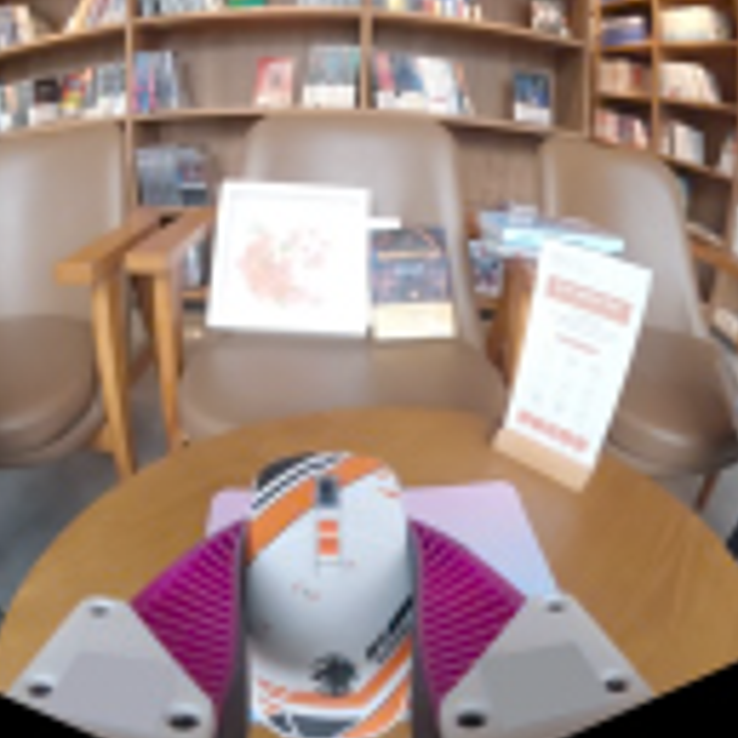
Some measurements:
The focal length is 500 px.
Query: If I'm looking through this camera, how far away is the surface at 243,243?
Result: 888 mm
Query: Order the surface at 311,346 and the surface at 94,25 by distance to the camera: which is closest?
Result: the surface at 311,346
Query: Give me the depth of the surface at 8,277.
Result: 877 mm
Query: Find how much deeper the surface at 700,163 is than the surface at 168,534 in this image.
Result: 1829 mm
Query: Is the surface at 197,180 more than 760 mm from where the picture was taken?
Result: yes
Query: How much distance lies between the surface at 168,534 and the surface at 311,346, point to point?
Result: 534 mm
